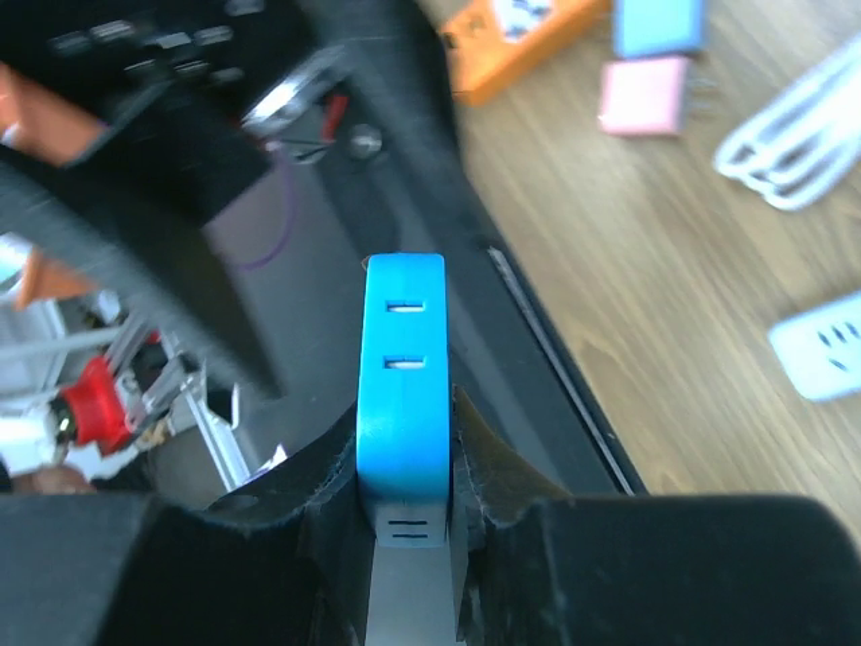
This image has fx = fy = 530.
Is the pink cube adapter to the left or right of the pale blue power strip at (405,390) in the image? right
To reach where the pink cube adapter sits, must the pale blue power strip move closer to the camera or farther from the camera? farther
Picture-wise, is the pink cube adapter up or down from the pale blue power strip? up
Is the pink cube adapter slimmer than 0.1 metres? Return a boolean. true
